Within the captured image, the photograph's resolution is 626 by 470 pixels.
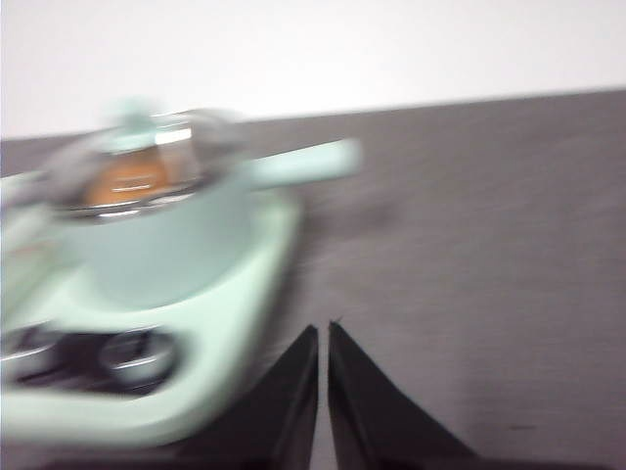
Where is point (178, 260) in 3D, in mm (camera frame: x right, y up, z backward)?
(-102, -20, -317)

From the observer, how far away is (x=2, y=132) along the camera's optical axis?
0.849m

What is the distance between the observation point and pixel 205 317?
31.5cm

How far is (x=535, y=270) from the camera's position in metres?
0.386

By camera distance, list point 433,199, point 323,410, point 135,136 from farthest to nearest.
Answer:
point 433,199, point 135,136, point 323,410

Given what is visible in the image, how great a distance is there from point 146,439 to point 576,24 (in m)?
0.694

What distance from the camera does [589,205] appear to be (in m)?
0.449

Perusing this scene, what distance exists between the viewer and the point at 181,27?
2.256ft

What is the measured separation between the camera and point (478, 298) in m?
0.369

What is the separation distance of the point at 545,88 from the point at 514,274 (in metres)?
0.405

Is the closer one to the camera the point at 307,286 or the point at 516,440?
the point at 516,440

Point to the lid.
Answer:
(147, 146)

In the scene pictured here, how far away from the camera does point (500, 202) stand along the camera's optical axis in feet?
1.555

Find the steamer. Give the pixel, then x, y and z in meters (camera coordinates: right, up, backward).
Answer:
[156, 240], at (-0.112, -0.005, -0.302)

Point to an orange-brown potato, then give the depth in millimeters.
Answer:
[125,175], 330 millimeters

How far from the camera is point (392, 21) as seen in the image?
25.05 inches

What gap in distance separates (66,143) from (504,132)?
724mm

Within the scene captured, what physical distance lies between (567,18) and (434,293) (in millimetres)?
469

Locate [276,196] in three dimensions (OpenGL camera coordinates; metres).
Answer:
(-0.044, 0.037, -0.436)

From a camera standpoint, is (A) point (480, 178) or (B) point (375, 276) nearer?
(B) point (375, 276)
